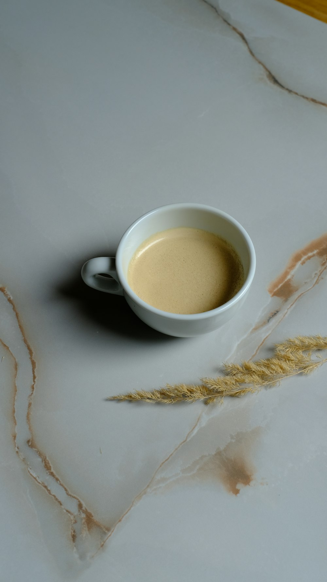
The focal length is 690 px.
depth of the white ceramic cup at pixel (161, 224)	487 millimetres
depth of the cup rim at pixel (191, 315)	431 millimetres
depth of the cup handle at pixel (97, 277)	471 millimetres
